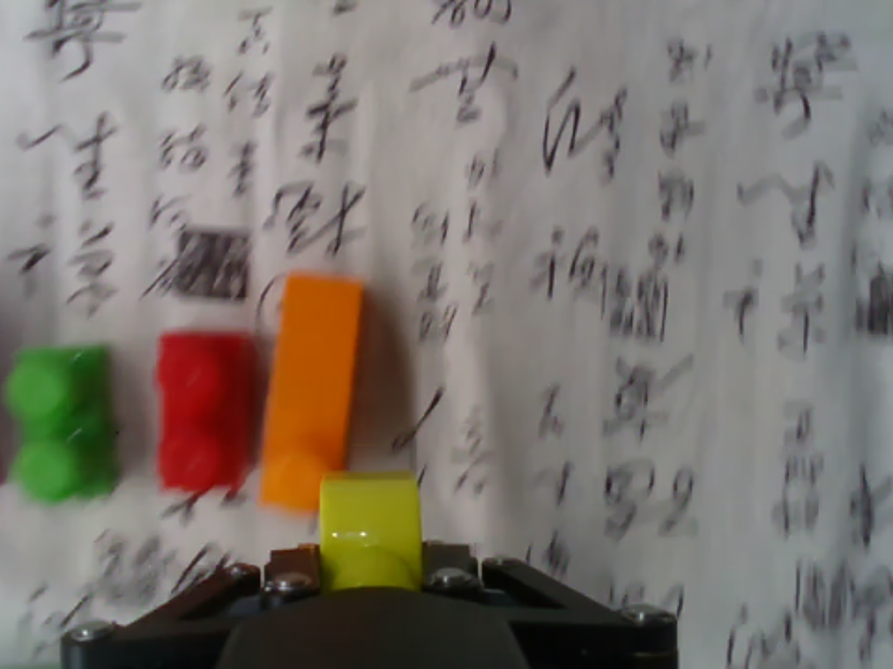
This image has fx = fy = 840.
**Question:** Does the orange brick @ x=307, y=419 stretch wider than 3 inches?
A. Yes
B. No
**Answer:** B

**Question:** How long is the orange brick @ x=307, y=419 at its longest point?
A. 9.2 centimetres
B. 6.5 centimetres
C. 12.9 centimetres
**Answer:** A

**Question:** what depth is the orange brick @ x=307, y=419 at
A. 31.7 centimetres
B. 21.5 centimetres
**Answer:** A

